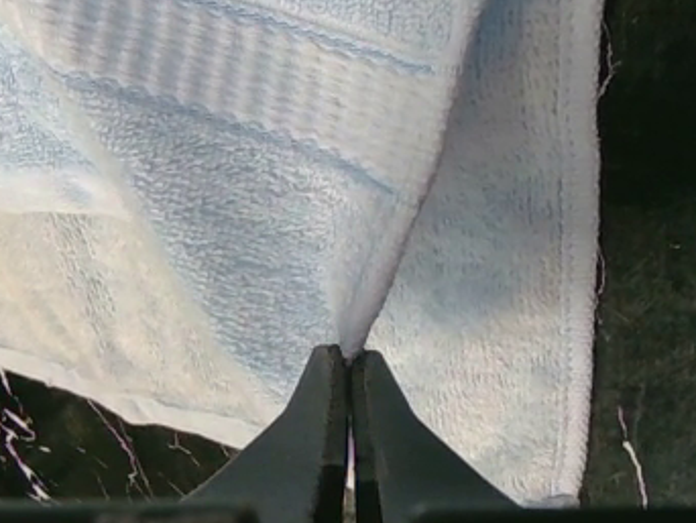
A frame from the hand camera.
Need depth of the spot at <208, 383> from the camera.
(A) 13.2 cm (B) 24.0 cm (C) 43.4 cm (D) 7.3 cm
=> B
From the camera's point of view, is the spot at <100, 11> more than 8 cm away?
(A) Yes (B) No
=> A
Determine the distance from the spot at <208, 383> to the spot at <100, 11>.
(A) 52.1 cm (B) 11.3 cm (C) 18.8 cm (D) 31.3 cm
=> B
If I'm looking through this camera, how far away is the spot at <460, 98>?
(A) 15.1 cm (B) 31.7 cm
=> A
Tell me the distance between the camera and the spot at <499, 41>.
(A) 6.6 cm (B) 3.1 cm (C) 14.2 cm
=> C
